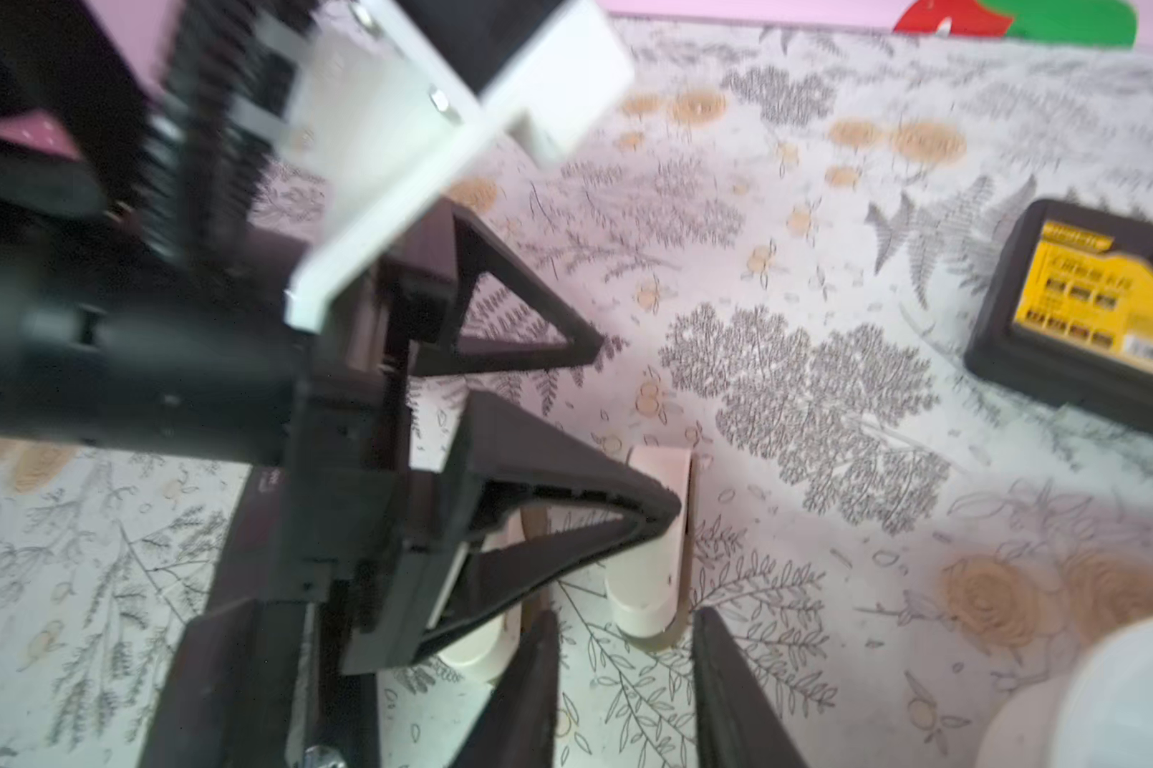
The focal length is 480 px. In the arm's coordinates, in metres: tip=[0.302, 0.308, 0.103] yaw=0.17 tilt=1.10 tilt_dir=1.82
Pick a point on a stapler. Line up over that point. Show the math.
Stapler: pixel (654, 540)
Where the gripper would land: (661, 679)
Gap right in the image ≈ 0.003 m
Gap up in the image ≈ 0.033 m
Image right, in the arm's axes = (cos(yaw), sin(yaw)) = (cos(0.17), sin(0.17)) = (0.986, 0.169)
Image up, in the arm's axes = (-sin(yaw), cos(yaw)) = (-0.169, 0.986)
Move = gap right · image right + gap up · image up = 0.003 · (0.986, 0.169) + 0.033 · (-0.169, 0.986) = (-0.003, 0.033) m
New position = tip + move = (0.302, 0.308) + (-0.003, 0.033) = (0.299, 0.341) m
Distance to move = √((-0.003)² + 0.033²) = 0.033 m
Lined up to begin with (within 0.02 m)? 0.033 ≥ 0.02, so no
